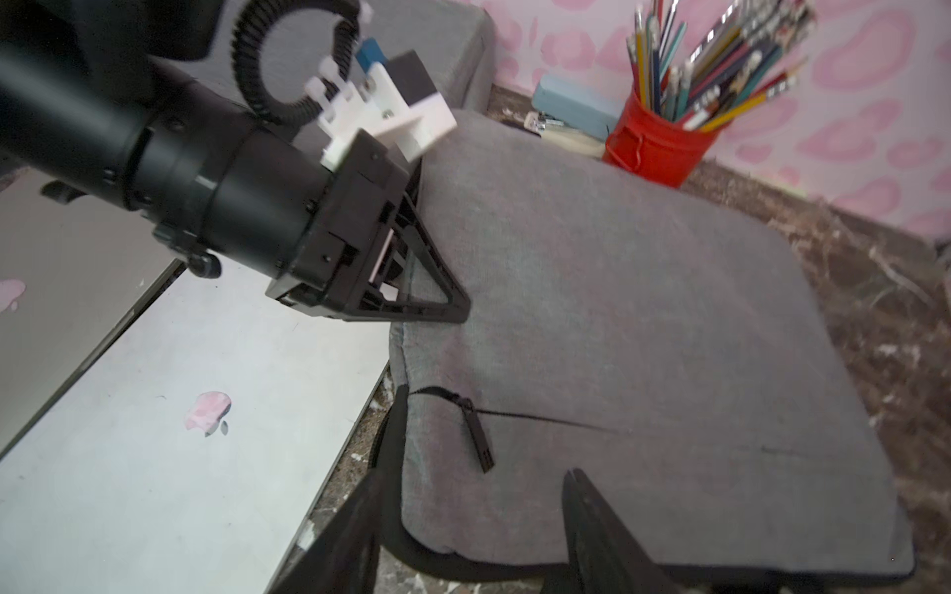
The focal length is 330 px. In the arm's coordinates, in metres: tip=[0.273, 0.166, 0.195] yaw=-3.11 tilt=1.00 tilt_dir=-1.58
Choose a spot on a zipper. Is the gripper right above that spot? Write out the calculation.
Zipper: pixel (470, 413)
Going straight down, the gripper lands at: (463, 496)
Gap right in the picture ≈ 0.003 m
Gap up in the picture ≈ 0.038 m
Picture right, in the arm's axes = (cos(yaw), sin(yaw)) = (cos(-3.11), sin(-3.11)) = (-1.000, -0.032)
Picture up, in the arm's axes = (-sin(yaw), cos(yaw)) = (0.032, -1.000)
Move = gap right × picture right + gap up × picture up = 0.003 × (-1.000, -0.032) + 0.038 × (0.032, -1.000) = (-0.002, -0.038) m
Goal = tip + move = (0.273, 0.166) + (-0.002, -0.038) = (0.271, 0.128) m
Distance to move = √((-0.002)² + (-0.038)²) = 0.038 m
Lined up (within 0.02 m)? 0.038 ≥ 0.02, so no
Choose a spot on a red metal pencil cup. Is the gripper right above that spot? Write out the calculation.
Red metal pencil cup: pixel (649, 147)
Going straight down, the gripper lands at: (463, 496)
Gap right in the picture ≈ 0.171 m
Gap up in the picture ≈ 0.273 m
Picture right, in the arm's axes = (cos(yaw), sin(yaw)) = (cos(-3.11), sin(-3.11)) = (-1.000, -0.032)
Picture up, in the arm's axes = (-sin(yaw), cos(yaw)) = (0.032, -1.000)
Move = gap right × picture right + gap up × picture up = 0.171 × (-1.000, -0.032) + 0.273 × (0.032, -1.000) = (-0.162, -0.278) m
Goal = tip + move = (0.273, 0.166) + (-0.162, -0.278) = (0.111, -0.112) m
Distance to move = √((-0.162)² + (-0.278)²) = 0.322 m
Lined up (within 0.02 m)? 0.322 ≥ 0.02, so no
